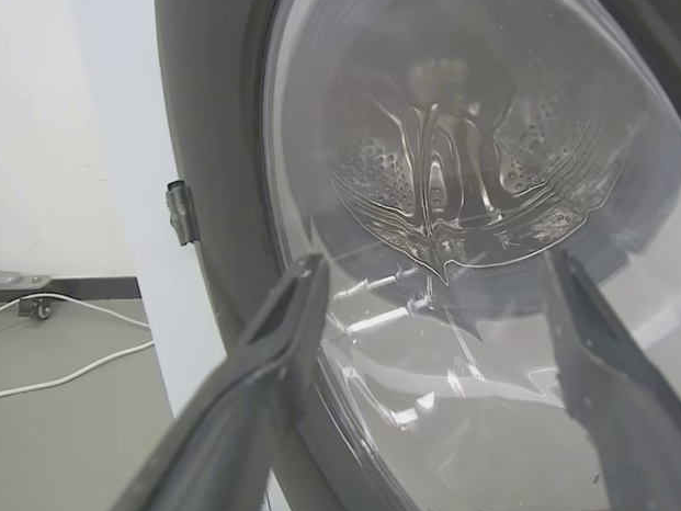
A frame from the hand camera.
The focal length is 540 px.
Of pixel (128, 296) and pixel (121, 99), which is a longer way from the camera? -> Pixel (128, 296) is deeper.
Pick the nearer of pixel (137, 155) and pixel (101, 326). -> Pixel (137, 155) is in front.
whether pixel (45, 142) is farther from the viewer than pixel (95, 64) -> yes
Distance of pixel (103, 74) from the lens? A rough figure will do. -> Estimated at 416 millimeters.
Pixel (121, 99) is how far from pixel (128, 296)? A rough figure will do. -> They're about 846 millimeters apart.
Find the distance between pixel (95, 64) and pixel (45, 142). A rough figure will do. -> That's roughly 733 millimeters.
